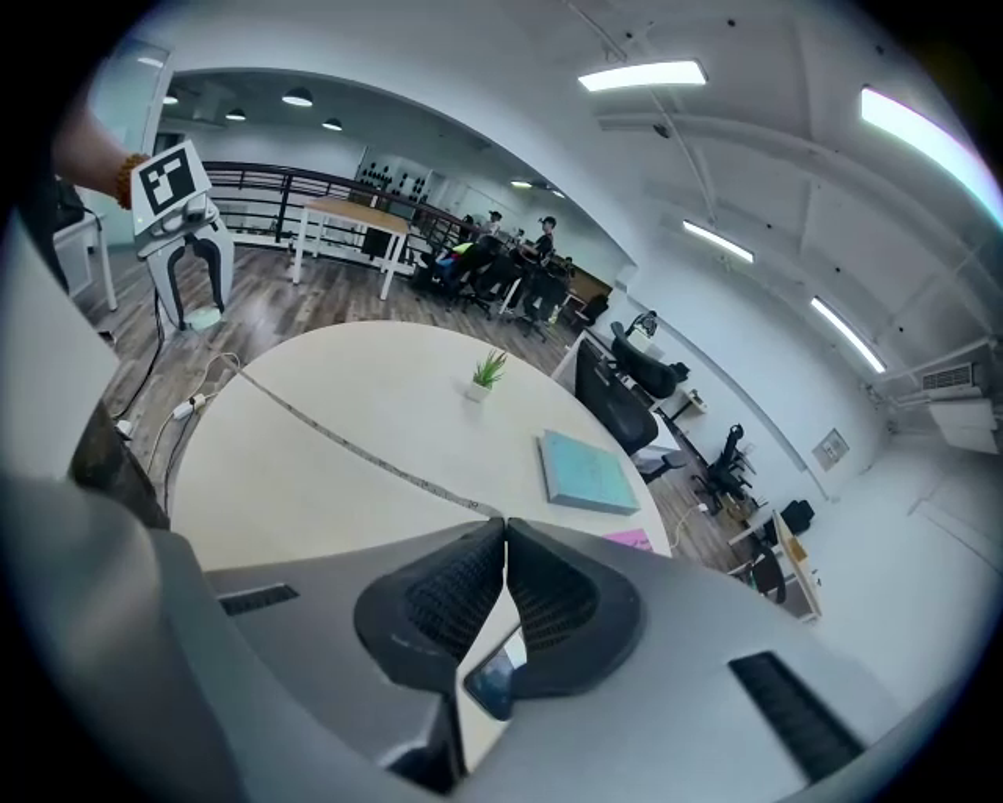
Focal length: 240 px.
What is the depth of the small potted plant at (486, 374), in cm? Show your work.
Physical span: about 12.3 cm
Opposite edges: (470, 397), (502, 353)
Span in the image = sqrt((502 - 470)^2 + (397 - 353)^2) = 54 px
Distance from the camera = focal length * physical span / span in the image = 240 * 12.3 / 54 = 54.7 cm
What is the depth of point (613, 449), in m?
0.72
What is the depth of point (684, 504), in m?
2.34
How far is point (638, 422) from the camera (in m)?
0.74
